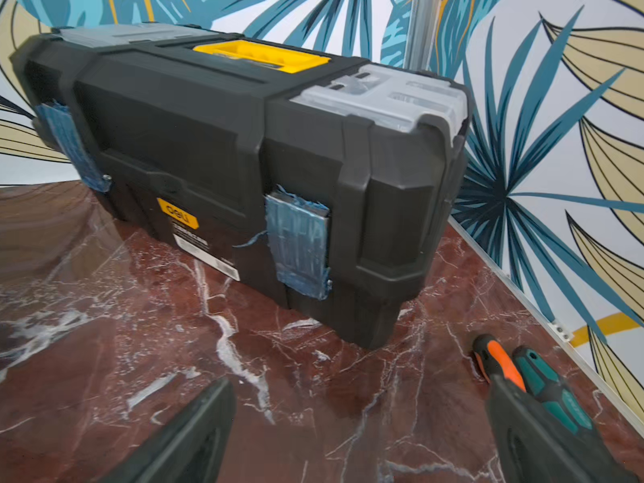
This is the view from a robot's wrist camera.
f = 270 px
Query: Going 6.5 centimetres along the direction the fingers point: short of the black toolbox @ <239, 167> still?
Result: yes
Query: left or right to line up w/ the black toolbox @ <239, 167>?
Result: left
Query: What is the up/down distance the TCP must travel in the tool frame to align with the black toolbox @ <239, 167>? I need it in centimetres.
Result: up by 4.9 centimetres
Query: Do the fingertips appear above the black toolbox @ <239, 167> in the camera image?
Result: no
